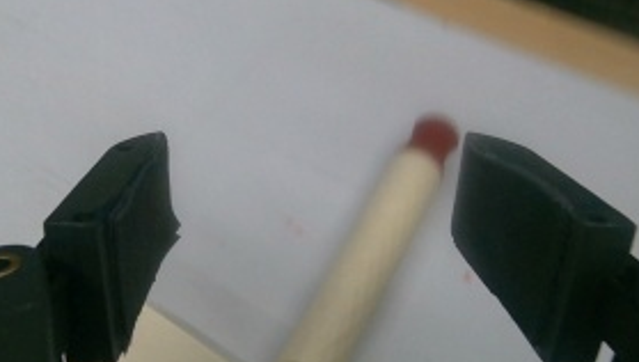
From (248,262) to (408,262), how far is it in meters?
0.065

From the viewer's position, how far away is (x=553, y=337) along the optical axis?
78 mm

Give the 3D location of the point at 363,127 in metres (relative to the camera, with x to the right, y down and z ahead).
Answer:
(0.021, -0.027, 0.249)

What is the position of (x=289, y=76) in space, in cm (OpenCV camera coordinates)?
(-1.6, -5.5, 26.1)

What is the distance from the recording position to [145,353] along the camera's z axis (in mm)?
166

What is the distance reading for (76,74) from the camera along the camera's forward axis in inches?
9.21

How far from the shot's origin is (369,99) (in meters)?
0.261

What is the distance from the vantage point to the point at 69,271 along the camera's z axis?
0.067 metres

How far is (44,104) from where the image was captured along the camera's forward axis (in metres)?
0.220

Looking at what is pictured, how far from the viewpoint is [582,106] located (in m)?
0.289

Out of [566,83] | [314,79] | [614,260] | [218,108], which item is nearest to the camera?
[614,260]

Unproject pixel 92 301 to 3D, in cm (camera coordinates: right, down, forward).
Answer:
(-3.2, 1.7, 6.8)

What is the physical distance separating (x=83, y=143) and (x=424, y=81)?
0.180 meters

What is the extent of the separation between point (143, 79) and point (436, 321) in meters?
0.174

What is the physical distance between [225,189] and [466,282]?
10.6 centimetres

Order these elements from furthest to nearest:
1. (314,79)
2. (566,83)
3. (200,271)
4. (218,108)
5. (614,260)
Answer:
(566,83)
(314,79)
(218,108)
(200,271)
(614,260)

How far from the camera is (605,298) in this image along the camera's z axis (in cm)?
7.6

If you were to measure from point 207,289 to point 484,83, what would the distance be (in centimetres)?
19.3

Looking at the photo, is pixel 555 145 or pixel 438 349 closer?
pixel 438 349

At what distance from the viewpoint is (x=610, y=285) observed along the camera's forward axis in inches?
2.95

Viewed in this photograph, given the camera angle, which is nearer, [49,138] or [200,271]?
[200,271]

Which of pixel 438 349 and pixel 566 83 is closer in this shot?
pixel 438 349

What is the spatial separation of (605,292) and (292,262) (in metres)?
0.134
